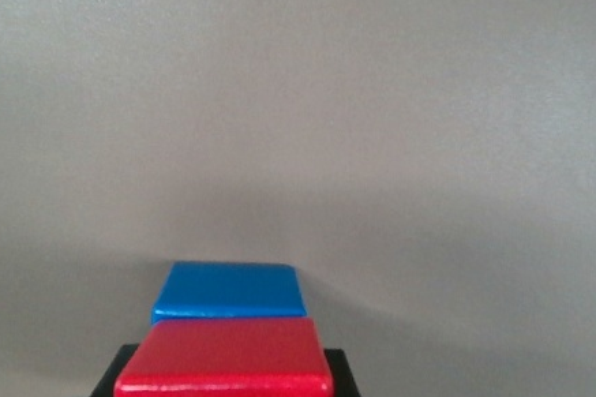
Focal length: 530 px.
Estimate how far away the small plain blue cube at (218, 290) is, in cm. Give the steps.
Real size ≈ 4.9 cm
Edges: (160, 293), (299, 286)
Size in the image = √((299 - 160)² + (293 - 286)²) = 139 px
Distance = focal length · real size / size in the image = 530 · 4.9 / 139 = 18.7 cm
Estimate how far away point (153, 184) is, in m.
0.204
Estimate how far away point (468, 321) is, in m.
0.219
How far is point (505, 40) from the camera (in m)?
0.204
